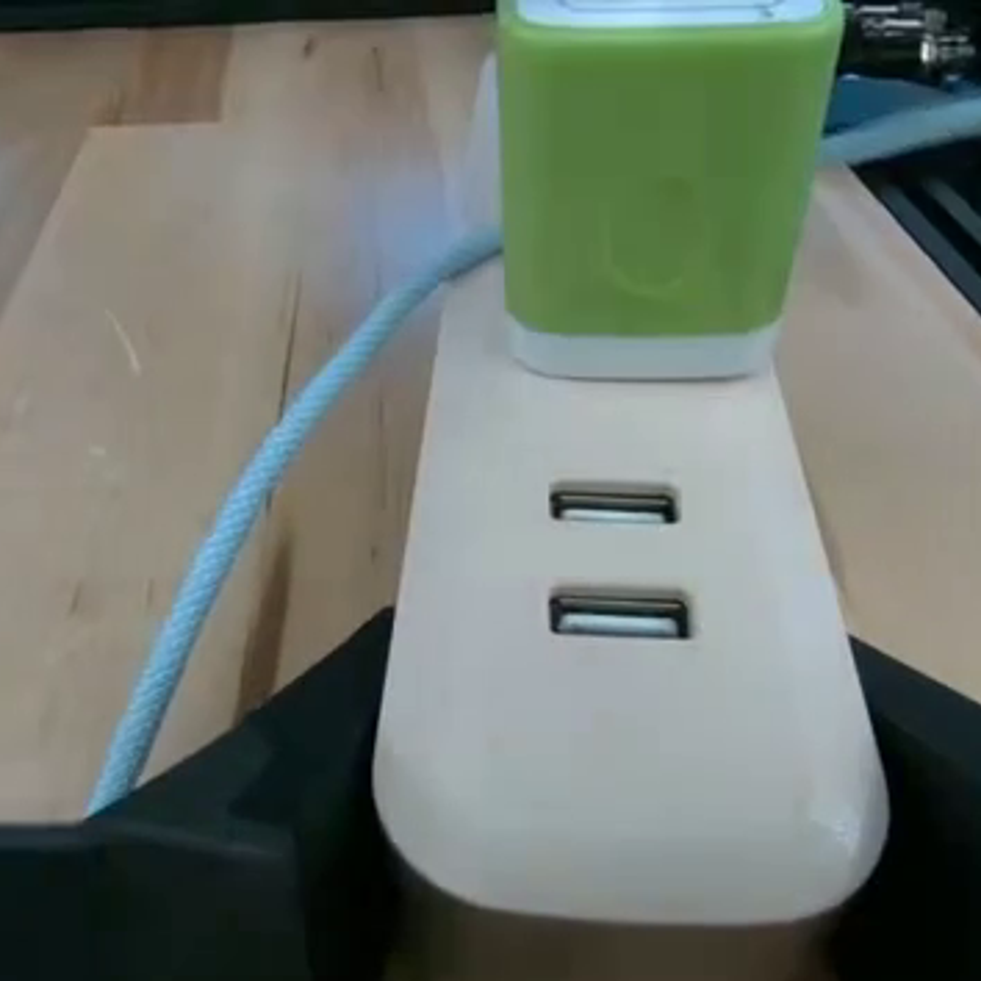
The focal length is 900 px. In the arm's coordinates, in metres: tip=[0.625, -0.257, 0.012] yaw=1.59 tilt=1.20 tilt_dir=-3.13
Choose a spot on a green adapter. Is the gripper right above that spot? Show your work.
Green adapter: at (663, 167)
Going straight down, the gripper lands at: (572, 665)
Gap right in the picture ≈ 0.009 m
Gap up in the picture ≈ 0.028 m
Picture right, in the arm's axes = (cos(yaw), sin(yaw)) = (cos(1.59), sin(1.59)) = (-0.019, 1.000)
Picture up, in the arm's axes = (-sin(yaw), cos(yaw)) = (-1.000, -0.019)
Move = gap right × picture right + gap up × picture up = 0.009 × (-0.019, 1.000) + 0.028 × (-1.000, -0.019) = (-0.028, 0.008) m
Goal = tip + move = (0.625, -0.257) + (-0.028, 0.008) = (0.597, -0.249) m
Distance to move = √((-0.028)² + 0.008²) = 0.029 m
Lined up (within 0.02 m)? 0.029 ≥ 0.02, so no
